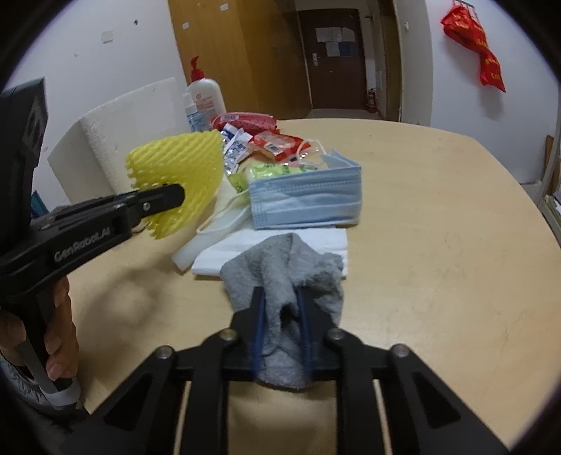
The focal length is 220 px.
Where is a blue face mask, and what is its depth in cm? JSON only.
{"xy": [326, 196], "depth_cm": 16.3}
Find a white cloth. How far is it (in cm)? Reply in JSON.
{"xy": [322, 239], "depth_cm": 15.5}
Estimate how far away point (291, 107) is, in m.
2.259
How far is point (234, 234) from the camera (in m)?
0.177
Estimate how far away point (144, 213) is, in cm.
11.9
